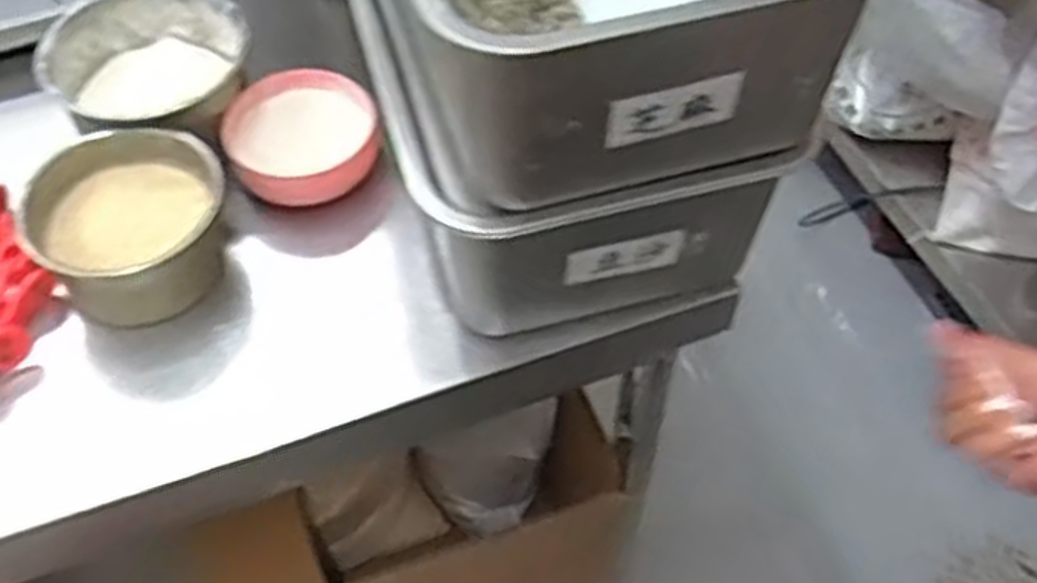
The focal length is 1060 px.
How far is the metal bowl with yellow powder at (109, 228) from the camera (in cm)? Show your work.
Opposite edges: (17, 228), (225, 228)
Real span ~ 15.0 cm
Span in the image = 225 - 17 = 208 px
Depth = focal length * real span / span in the image = 1060 * 15.0 / 208 = 76.4 cm
